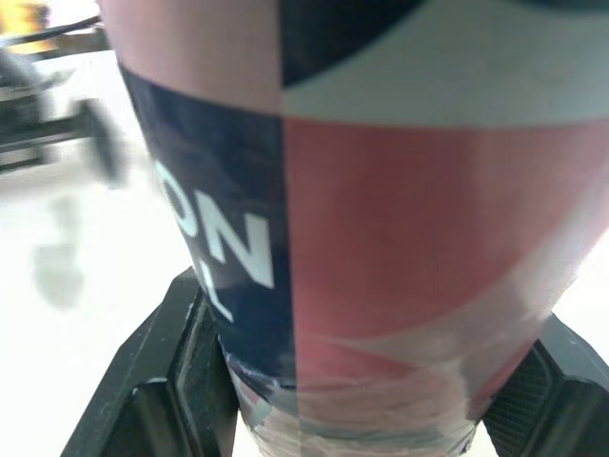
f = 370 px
Q1. What's the distance from my viewpoint to point <519, 425>, in millimetres? Leave out the unit.
A1. 62

Q2. Tell me how far into the scene point <460, 66> sits, measured from the camera. Use millimetres. Leave out the unit.
A2. 33

Q3. depth of point <361, 123>
Use millimetres. Leave out the unit.
A3. 35

Q4. What is the true 3D distance from point <361, 123> to point <492, 406>, in millimetres? Leave out the unit.
A4. 59

